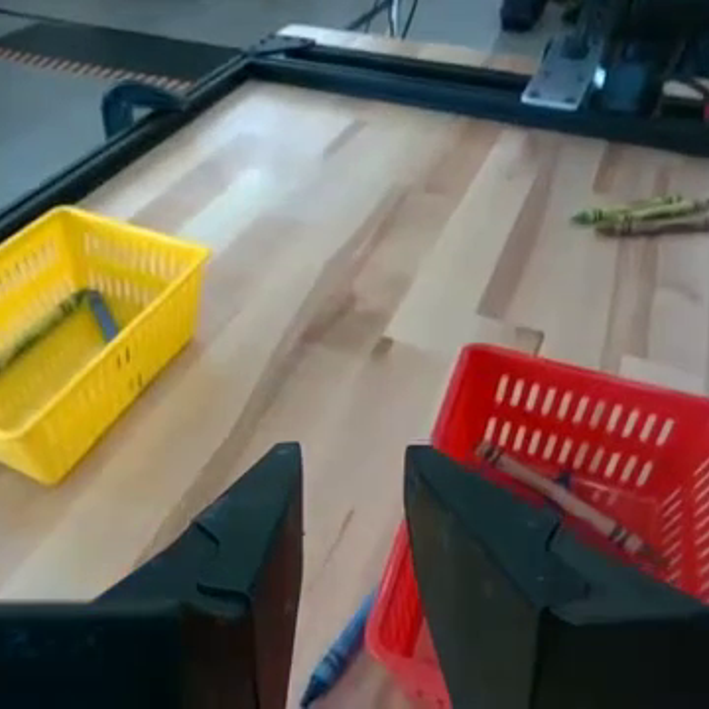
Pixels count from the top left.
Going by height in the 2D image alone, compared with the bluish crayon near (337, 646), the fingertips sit higher.
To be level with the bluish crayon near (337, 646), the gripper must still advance 0.098 metres.
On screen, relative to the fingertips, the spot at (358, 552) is lower.
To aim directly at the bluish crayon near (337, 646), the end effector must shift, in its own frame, down.
